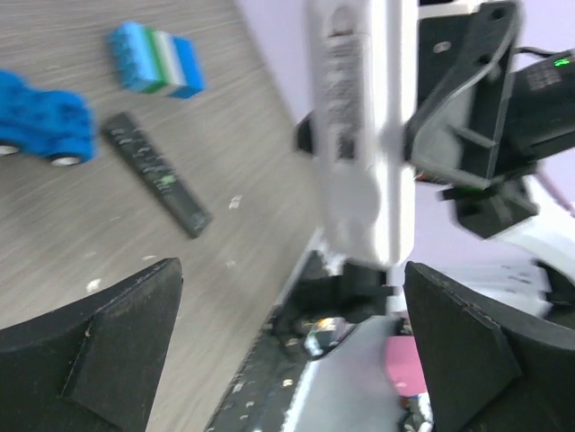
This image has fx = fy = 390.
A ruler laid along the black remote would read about 0.15 m.
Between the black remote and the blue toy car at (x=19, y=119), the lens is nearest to the blue toy car.
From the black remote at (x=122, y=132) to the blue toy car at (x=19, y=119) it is 0.11 m.
